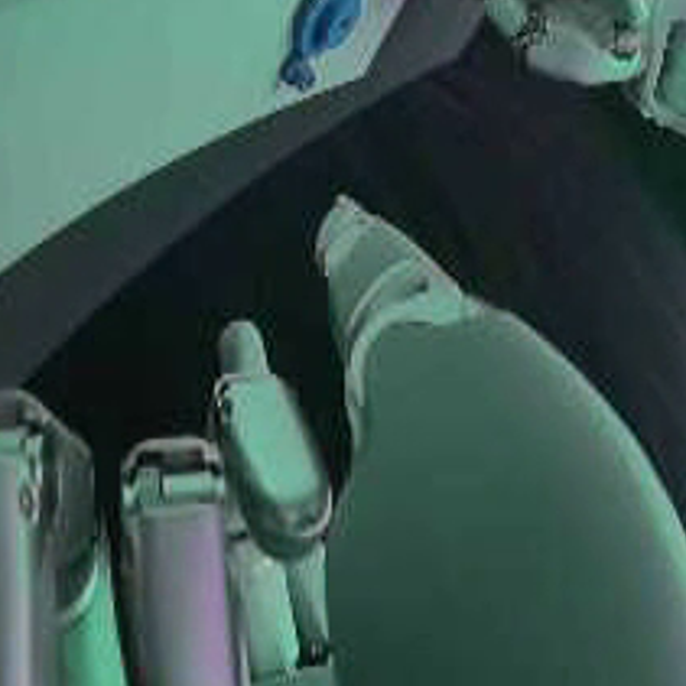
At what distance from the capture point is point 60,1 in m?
0.12

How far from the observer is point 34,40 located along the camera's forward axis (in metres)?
0.12

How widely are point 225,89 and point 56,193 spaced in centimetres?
11.6

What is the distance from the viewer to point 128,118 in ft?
0.64

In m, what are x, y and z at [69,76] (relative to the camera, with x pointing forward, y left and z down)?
(0.145, 0.107, -0.086)

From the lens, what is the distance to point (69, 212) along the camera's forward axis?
0.649 ft

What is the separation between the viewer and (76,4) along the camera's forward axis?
0.409ft

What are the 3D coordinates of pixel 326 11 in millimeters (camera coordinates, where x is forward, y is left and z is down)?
(261, 12, -174)

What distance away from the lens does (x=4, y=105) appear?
12.5cm

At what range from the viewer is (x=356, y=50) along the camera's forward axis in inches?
14.75

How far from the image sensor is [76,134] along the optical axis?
16.9 cm

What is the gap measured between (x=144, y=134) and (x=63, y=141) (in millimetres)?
55

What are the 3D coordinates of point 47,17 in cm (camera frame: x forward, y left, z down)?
(11.8, 10.0, -9.1)

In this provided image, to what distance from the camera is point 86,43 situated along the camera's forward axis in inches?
5.56
